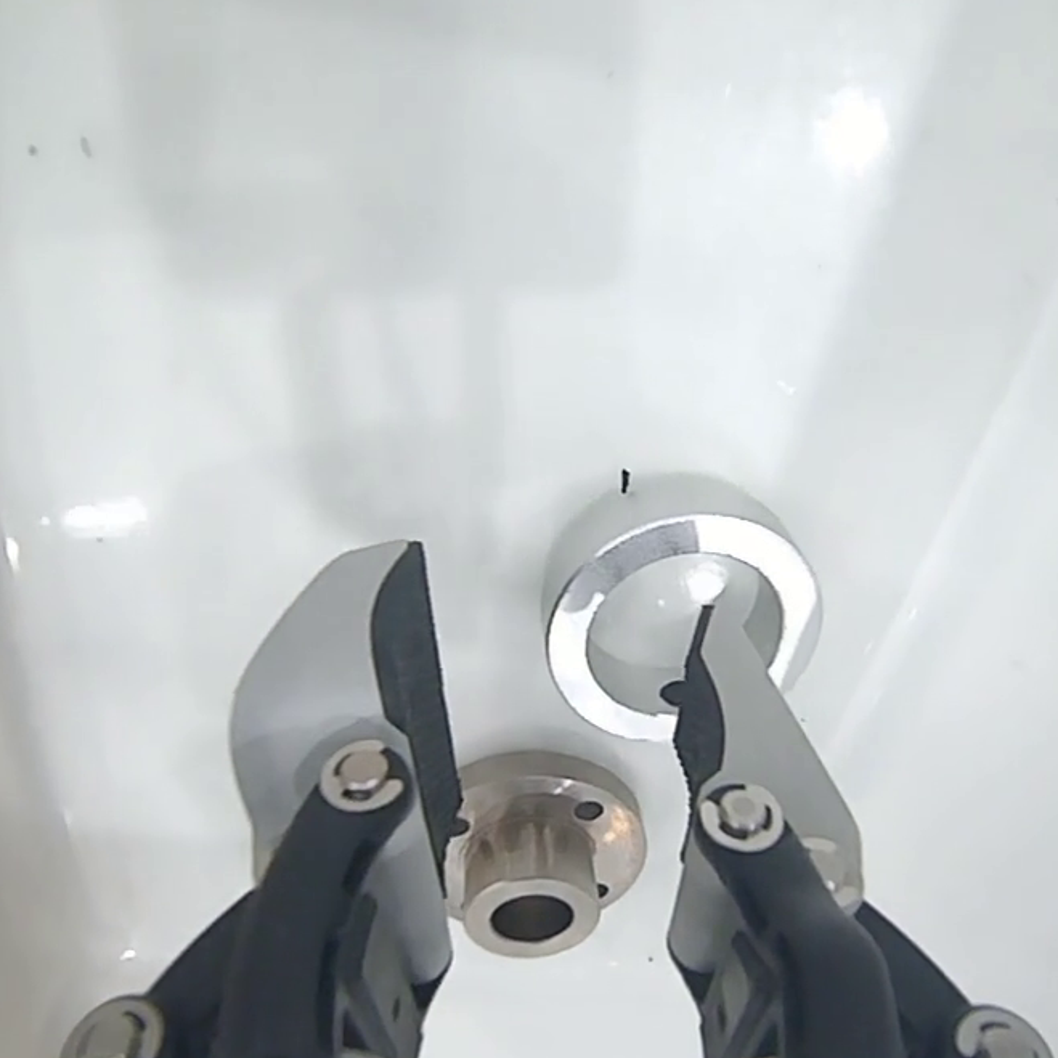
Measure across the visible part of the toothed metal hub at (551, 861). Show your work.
Real size ≈ 4.7 cm
Endpoints: (551, 752), (551, 956)
Apparent size = 956 − 752 = 204 px
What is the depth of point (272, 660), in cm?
10.2
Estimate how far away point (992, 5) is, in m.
0.101
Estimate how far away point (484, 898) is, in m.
0.160
